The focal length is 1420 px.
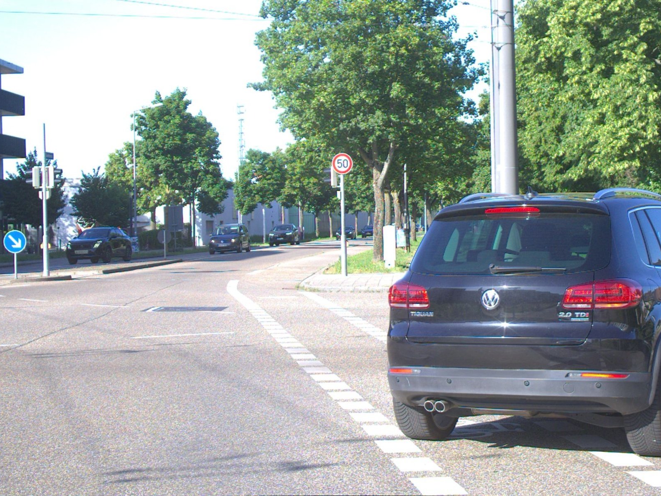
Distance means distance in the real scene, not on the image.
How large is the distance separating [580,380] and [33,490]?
315 centimetres

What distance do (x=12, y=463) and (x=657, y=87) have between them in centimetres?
2371

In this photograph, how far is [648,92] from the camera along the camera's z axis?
30703mm

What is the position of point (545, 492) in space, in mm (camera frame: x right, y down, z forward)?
(1195, 1347, 7855)

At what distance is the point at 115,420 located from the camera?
1068 centimetres

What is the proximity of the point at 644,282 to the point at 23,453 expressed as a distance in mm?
4071

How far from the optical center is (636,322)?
8087 mm

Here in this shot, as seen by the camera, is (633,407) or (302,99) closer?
(633,407)

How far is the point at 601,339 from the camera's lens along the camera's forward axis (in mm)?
8110

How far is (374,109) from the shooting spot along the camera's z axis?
5036 centimetres

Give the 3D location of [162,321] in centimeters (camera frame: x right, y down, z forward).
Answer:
(-243, 106, 2058)

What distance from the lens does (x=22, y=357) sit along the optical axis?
50.5 feet

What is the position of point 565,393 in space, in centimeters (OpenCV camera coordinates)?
(133, 82, 804)

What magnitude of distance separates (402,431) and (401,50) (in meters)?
39.6

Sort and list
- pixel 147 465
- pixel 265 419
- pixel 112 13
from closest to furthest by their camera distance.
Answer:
pixel 147 465 → pixel 265 419 → pixel 112 13

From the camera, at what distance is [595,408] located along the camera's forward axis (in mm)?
8085

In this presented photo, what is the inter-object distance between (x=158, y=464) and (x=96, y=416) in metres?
2.27

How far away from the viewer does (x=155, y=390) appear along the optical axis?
12.5 metres

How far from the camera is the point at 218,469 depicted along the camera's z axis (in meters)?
8.54

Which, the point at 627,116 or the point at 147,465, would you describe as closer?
the point at 147,465

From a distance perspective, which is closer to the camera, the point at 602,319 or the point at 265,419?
the point at 602,319

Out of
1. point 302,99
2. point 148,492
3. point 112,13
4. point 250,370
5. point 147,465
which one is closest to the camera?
point 148,492

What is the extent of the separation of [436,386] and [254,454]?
4.86 feet
